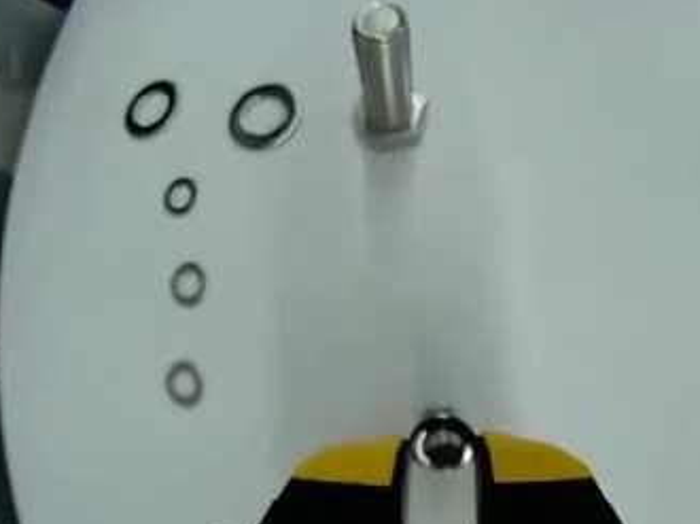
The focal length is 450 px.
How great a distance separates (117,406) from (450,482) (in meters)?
0.150

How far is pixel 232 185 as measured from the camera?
0.198 meters

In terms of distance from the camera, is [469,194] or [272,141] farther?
[272,141]

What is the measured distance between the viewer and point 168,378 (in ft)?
0.597

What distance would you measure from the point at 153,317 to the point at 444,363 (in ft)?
0.418

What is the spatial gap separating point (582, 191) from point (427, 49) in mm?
101

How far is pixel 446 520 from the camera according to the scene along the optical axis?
15.1 cm

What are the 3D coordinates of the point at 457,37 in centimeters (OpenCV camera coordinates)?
(5.0, -11.2, 19.9)

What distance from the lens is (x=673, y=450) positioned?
140mm

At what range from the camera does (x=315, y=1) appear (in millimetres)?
219

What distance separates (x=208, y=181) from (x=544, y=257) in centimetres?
15.1

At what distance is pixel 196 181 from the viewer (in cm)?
20.2

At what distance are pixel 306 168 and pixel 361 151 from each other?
0.025 metres

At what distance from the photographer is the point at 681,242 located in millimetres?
159

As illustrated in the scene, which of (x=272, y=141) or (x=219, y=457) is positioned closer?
(x=219, y=457)

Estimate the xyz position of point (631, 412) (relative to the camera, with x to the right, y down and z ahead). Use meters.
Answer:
(0.110, 0.063, 0.148)

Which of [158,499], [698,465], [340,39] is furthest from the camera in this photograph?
[340,39]

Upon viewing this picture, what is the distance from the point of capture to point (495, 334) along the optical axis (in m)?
0.165

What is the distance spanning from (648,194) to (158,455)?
0.247 metres

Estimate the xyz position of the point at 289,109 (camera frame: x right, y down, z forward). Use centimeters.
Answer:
(-3.0, -7.1, 20.3)

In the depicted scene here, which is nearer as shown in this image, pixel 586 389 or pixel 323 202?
pixel 586 389

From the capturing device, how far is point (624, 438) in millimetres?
146

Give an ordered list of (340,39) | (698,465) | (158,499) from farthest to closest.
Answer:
(340,39) → (158,499) → (698,465)
